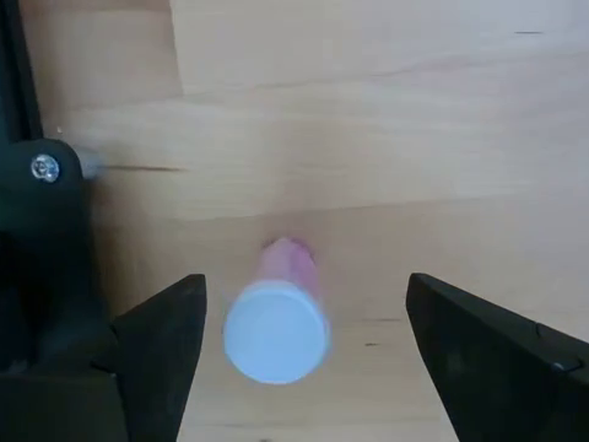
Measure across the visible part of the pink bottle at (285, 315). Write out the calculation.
Physical size ≈ 2.5 cm
Edge pixels: (243, 291), (330, 342)
Size in the image = √((330 - 243)² + (342 - 291)²) = 101 px
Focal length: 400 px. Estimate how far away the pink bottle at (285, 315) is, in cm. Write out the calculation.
Depth = focal length × physical size / size in the image = 400 × 2.5 / 101 = 9.9 cm
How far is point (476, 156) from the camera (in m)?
0.145
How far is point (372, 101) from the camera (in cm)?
14.4
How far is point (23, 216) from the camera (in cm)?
13.9
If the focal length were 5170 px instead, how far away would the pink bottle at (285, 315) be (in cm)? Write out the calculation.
Depth = focal length × physical size / size in the image = 5170 × 2.5 / 101 = 128.0 cm
